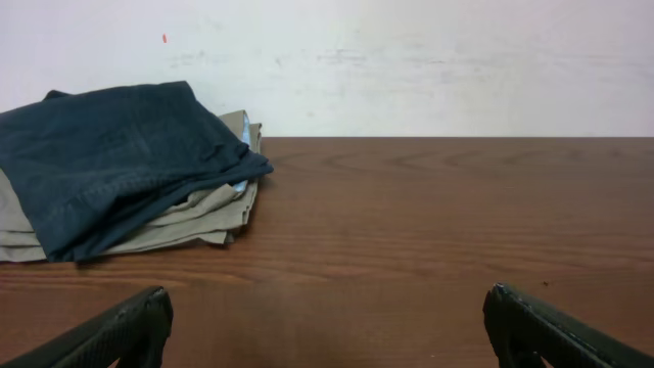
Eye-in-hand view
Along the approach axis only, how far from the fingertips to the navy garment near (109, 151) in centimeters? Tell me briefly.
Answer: 30.8 cm or so.
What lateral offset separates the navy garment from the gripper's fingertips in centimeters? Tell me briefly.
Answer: Probably 27.0 cm to the left.
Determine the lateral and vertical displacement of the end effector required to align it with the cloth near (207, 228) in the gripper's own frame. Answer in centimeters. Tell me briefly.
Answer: You'd move 12.5 cm to the left and 11.8 cm down.
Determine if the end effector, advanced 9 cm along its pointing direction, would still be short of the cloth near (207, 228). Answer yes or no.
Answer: Yes.
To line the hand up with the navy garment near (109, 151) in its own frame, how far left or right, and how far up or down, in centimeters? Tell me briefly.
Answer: You'd move 27.0 cm to the left and 6.9 cm down.
